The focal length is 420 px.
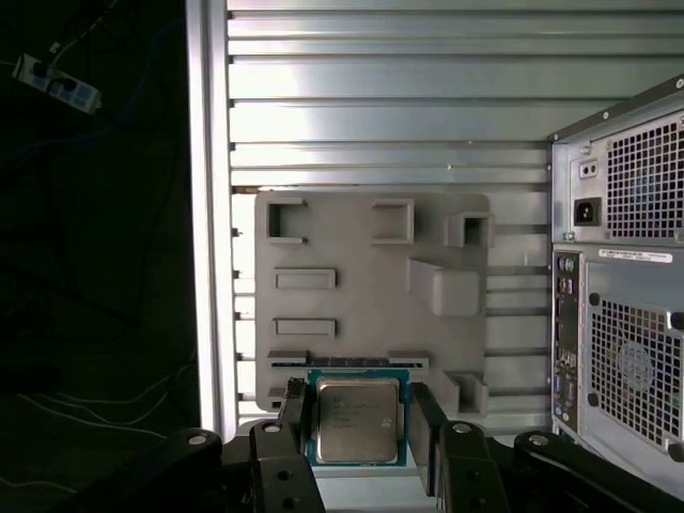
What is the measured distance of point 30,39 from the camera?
115.2 centimetres

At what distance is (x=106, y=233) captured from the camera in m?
1.198

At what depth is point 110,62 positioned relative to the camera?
3.812 ft

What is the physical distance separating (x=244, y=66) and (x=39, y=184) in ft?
3.614

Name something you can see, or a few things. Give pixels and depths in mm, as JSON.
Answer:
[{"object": "CPU", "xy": [355, 422], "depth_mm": 153}, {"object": "slatted metal bench", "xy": [374, 96], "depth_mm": 392}, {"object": "grey fixture tray", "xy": [363, 258], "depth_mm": 394}]

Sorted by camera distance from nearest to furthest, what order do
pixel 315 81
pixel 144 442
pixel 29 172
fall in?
1. pixel 315 81
2. pixel 29 172
3. pixel 144 442

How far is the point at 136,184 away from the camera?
46.83 inches

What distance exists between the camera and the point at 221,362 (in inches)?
16.06

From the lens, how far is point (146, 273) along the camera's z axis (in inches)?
47.76

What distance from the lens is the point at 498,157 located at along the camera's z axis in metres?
0.397

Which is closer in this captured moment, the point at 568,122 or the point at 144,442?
the point at 568,122

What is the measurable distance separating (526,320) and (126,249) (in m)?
1.130

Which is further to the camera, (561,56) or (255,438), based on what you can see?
(561,56)

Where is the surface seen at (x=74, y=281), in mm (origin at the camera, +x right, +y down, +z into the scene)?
(-773, 56, 1209)

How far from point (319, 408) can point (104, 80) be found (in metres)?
1.327

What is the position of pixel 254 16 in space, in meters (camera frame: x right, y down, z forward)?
(-0.080, -0.226, 0.386)

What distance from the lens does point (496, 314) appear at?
0.407 m

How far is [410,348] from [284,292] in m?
0.131
